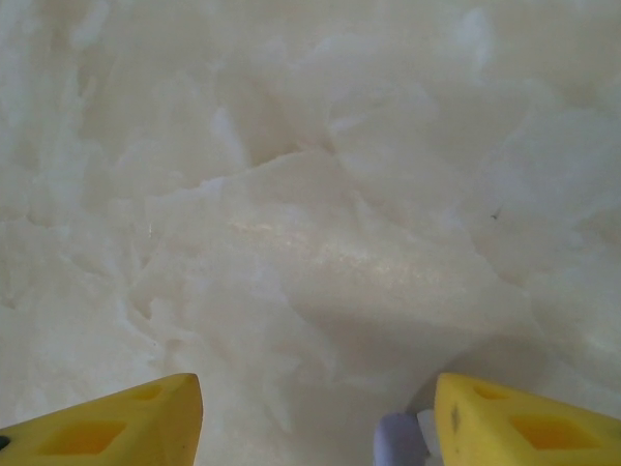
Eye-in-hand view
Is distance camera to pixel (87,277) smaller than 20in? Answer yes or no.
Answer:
yes
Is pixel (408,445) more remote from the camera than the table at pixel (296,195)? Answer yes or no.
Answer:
no
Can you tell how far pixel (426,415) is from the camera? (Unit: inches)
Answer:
4.5
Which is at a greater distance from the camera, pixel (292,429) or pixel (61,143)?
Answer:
pixel (61,143)
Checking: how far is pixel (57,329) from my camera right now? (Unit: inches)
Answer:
7.2
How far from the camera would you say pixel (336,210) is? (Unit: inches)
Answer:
5.2
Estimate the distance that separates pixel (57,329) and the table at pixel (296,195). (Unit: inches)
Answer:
5.2
